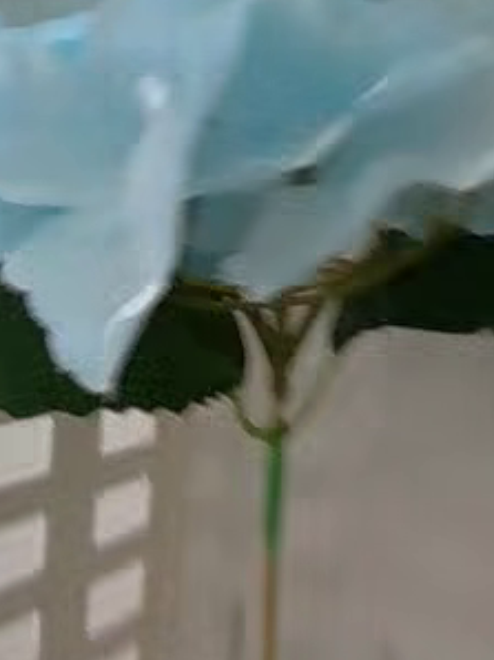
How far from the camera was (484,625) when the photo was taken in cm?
23.2

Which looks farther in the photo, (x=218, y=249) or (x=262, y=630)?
(x=262, y=630)

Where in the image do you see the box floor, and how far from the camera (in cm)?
(484,568), 23.0 cm

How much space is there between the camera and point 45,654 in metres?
0.244

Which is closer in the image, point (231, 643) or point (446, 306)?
point (446, 306)

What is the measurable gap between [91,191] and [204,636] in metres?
0.181

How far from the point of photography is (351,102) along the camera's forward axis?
0.116 m

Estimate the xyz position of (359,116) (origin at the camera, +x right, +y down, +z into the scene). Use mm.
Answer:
(15, -28, 112)

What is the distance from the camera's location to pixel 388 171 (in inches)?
4.50

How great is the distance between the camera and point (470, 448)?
228 mm

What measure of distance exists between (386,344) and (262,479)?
0.055 meters

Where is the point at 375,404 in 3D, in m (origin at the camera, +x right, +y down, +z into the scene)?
(0.035, 0.020, 0.240)

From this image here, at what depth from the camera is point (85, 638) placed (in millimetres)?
253

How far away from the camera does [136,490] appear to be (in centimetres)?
25.9

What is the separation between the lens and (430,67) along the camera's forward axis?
112 mm

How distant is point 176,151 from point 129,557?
0.173 meters

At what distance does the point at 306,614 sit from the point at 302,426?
0.176 ft

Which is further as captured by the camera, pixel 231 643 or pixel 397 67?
pixel 231 643
